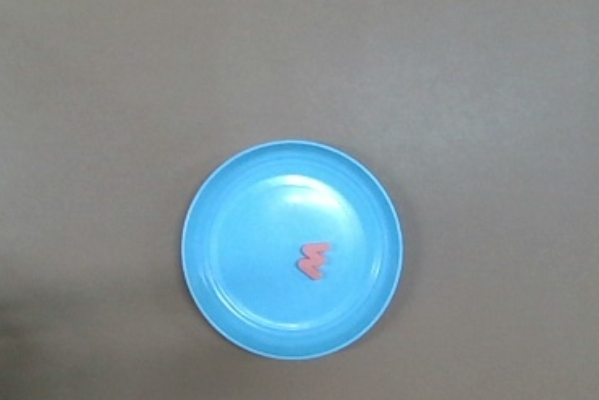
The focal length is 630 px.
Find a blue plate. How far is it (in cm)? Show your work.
Position in the image: (292, 234)
Edges: (182, 250), (402, 250)
Size in the image = 402 - 182 = 220 px
Real size: about 19.8 cm
Distance from the camera = focal length * real size / size in the image = 630 * 19.8 / 220 = 56.7 cm
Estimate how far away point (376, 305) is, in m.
0.565
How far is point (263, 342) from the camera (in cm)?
57.3
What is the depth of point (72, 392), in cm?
60.3
